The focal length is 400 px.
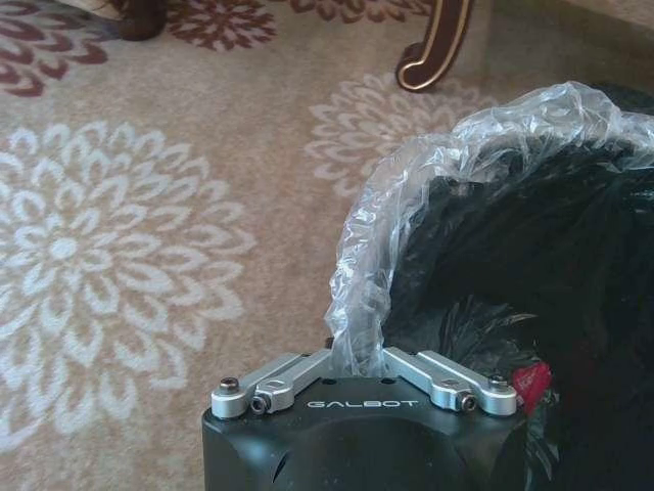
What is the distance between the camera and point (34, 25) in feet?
2.312

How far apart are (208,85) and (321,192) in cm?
29.6

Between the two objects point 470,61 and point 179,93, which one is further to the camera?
point 470,61

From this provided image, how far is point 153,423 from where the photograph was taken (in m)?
0.414

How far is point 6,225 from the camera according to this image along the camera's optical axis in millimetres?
502

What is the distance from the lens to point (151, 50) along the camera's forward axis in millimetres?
728

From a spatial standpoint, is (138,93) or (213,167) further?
(138,93)

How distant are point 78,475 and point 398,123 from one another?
676mm

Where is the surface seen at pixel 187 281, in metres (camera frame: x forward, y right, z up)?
(0.504, -0.177, -0.038)

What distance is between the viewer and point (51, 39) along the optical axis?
2.275ft

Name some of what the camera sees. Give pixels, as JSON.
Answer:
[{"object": "clear liner", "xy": [409, 215]}]

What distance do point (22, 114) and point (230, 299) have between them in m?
0.441

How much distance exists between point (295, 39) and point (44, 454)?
79.4 centimetres

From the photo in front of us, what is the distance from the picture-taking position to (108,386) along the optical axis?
16.78 inches

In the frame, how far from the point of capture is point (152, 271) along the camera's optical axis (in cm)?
50.3

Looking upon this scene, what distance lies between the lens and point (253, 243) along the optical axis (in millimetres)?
549

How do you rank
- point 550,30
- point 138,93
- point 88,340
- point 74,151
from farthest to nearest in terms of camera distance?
point 550,30 > point 138,93 > point 74,151 > point 88,340

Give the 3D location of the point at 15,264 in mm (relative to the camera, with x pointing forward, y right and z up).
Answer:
(479, -376, -16)
